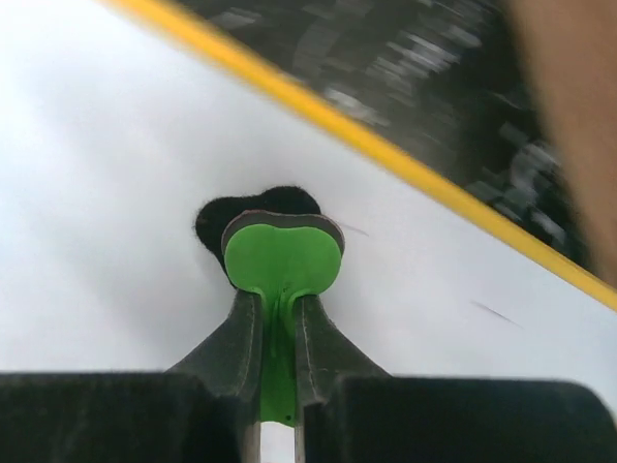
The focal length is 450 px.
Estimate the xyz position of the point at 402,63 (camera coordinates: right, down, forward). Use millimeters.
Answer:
(57, -103, 278)

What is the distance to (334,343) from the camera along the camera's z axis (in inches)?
3.66

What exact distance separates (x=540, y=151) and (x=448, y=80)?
73 millimetres

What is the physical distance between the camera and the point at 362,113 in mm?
281

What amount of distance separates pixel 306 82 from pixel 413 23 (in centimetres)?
7.4

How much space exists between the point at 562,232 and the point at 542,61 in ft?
0.345

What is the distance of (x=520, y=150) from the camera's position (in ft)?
0.932

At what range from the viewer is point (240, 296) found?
0.408 feet

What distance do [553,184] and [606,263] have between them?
0.057 m

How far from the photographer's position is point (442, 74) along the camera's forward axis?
0.279 metres

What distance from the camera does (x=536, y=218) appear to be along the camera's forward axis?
288 millimetres

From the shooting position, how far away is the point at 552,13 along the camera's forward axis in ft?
0.868

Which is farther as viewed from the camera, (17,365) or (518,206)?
(518,206)

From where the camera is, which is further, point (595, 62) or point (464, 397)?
point (595, 62)

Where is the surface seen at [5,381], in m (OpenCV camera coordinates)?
(-0.023, 0.011, 0.033)

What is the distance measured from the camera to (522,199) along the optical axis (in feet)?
0.942

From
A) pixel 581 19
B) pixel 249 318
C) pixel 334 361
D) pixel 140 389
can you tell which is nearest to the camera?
pixel 140 389

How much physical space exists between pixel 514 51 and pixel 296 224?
228 mm

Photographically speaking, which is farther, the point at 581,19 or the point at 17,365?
the point at 581,19

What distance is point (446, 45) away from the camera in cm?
27.7

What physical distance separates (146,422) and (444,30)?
29.6 centimetres

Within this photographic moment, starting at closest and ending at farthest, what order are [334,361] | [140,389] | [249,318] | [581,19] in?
[140,389], [334,361], [249,318], [581,19]

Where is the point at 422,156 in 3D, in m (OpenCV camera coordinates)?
(0.071, -0.047, 0.284)
